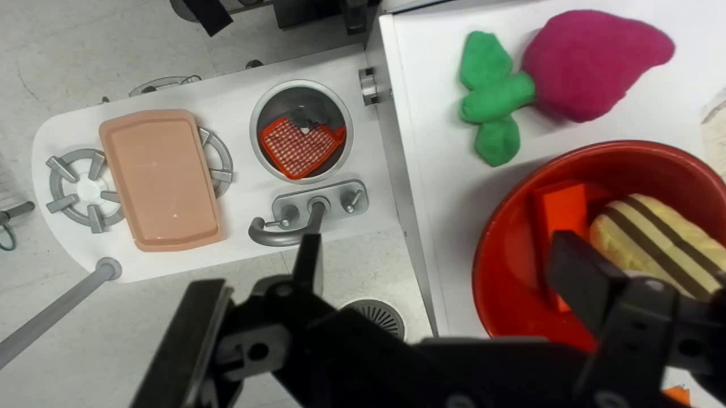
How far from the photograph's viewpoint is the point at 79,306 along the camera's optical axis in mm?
1287

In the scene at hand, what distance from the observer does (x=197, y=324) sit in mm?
99

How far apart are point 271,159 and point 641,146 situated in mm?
537

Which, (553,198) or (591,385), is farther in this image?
(553,198)

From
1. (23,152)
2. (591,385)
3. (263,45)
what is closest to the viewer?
(591,385)

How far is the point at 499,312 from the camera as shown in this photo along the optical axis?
280 millimetres

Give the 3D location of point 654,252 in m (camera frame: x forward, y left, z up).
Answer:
(0.240, -0.168, -0.028)

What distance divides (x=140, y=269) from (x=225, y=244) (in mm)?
158

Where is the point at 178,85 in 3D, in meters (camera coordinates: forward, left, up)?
(0.637, 0.280, 0.181)

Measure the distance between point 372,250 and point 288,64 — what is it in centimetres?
67.9

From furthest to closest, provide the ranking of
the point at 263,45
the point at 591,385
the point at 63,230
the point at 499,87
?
the point at 263,45 → the point at 63,230 → the point at 499,87 → the point at 591,385

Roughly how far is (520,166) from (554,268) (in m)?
0.142

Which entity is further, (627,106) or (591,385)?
(627,106)

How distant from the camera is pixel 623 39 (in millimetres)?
219

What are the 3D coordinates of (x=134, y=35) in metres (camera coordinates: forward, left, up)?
(1.050, 0.575, 0.424)

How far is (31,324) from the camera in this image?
55.0 centimetres

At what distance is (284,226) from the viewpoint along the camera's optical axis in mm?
675

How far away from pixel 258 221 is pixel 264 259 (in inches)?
25.76

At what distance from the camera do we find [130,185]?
0.659 metres

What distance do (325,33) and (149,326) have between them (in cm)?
102.4

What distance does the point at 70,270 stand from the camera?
1.295 m

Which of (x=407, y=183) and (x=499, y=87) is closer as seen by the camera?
(x=499, y=87)

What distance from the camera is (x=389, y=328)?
50.62 inches
